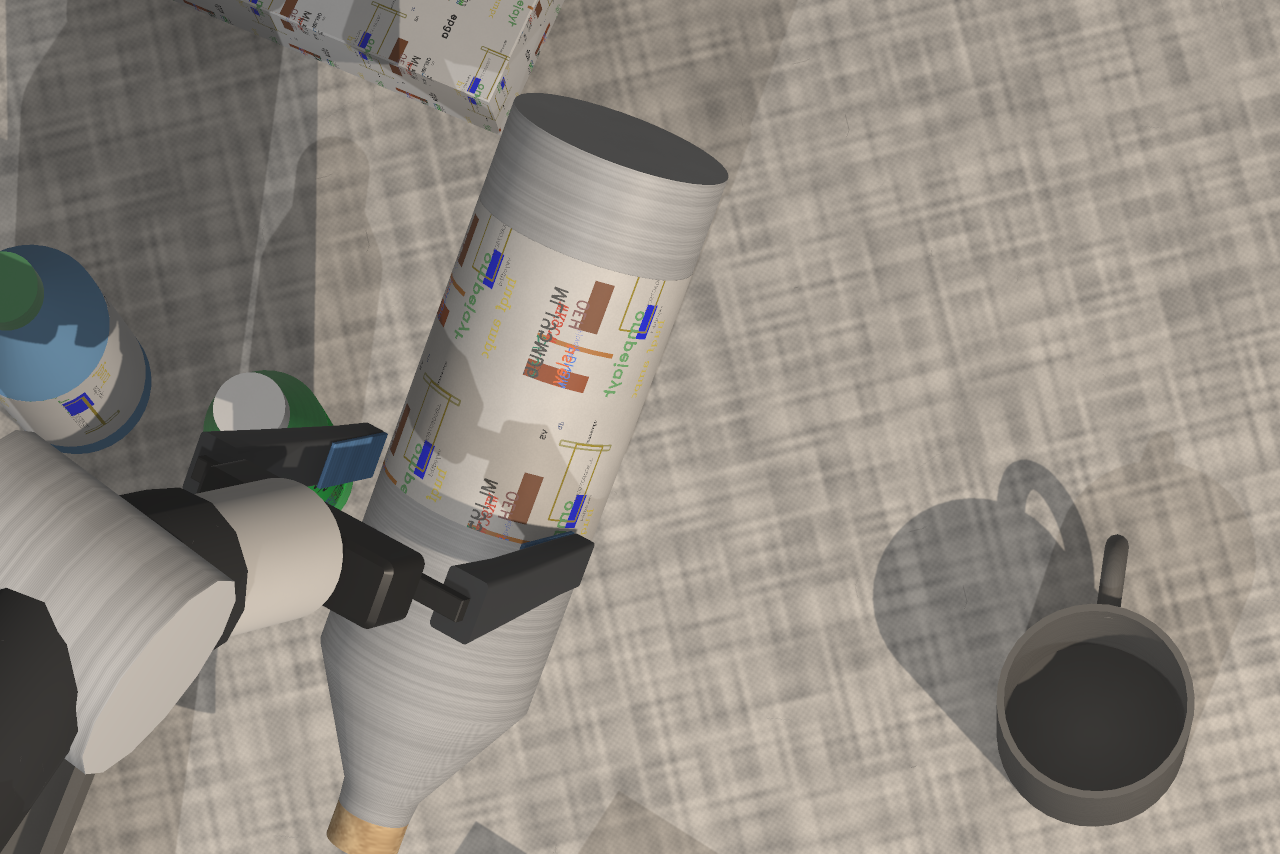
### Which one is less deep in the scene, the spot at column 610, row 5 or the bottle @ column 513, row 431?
the bottle @ column 513, row 431

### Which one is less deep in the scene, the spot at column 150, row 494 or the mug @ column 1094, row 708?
the spot at column 150, row 494

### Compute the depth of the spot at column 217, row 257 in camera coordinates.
2.04 meters

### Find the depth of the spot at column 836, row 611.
1.98 meters

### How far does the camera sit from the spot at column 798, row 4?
2.04 meters

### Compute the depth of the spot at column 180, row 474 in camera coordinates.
2.01 meters

